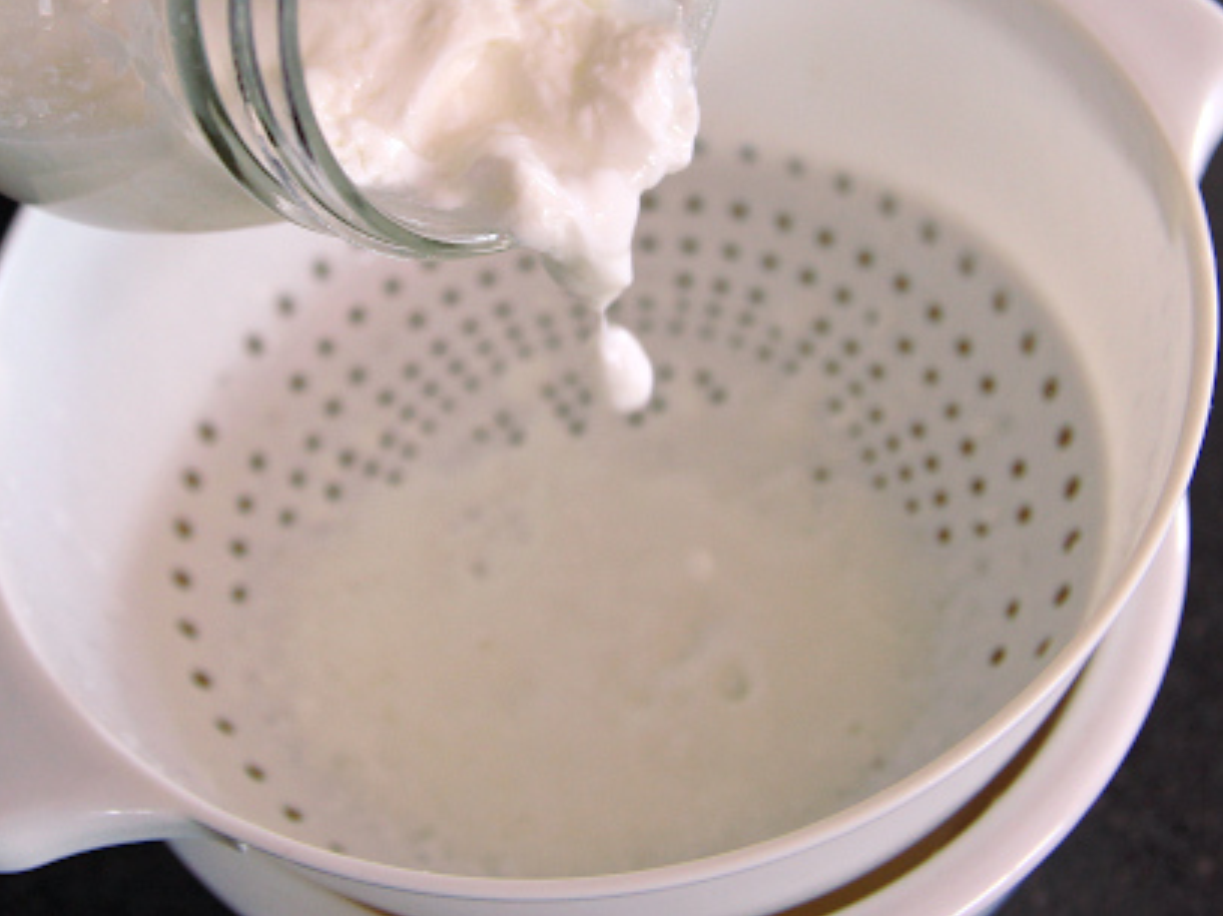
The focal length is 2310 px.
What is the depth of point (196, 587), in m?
0.43
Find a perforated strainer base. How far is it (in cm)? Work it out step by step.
Pixel: (740, 427)
Edge pixels: (136, 662), (1083, 409)
Span in the image = sqrt((1083 - 136)^2 + (662 - 409)^2) = 980 px
True span: about 19.1 cm
Distance from the camera = focal length * true span / span in the image = 2310 * 19.1 / 980 = 45.0 cm
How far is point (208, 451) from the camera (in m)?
0.46
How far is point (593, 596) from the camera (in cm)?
44.5
